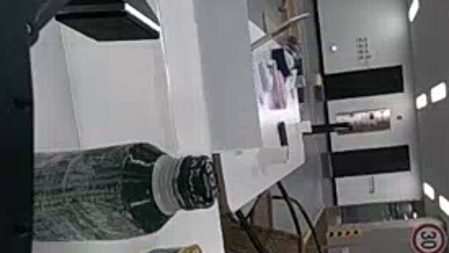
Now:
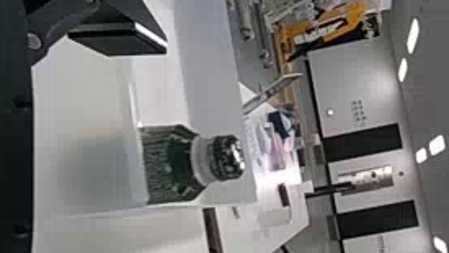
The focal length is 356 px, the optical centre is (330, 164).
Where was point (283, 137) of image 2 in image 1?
[285, 76]
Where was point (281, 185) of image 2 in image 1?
[281, 123]
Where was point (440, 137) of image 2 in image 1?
[442, 85]
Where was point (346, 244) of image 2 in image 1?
[339, 182]
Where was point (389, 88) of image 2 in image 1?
[397, 28]
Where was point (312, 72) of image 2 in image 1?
[319, 3]
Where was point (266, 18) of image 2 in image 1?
out of view
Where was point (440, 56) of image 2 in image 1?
out of view
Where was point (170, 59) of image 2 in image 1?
[184, 1]
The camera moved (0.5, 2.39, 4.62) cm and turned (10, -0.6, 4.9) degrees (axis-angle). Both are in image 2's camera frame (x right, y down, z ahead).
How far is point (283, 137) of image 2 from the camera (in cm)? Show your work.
Match in image 1: (285, 76)
Lens distortion: small
Corrected for the turn = (285, 76) rotated by (-10, 0.6, -4.9) degrees = (285, 144)
Shift in y = 144 - 137 = 7 px, too small to triangulate
Estimated depth ≈ 159.9 cm
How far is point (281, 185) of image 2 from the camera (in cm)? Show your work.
Match in image 1: (281, 123)
Lens distortion: small
Corrected for the turn = (281, 123) rotated by (-10, 0.6, -4.9) degrees = (284, 189)
Shift in y = 189 - 185 = 4 px, too small to triangulate
Estimated depth ≈ 148.0 cm
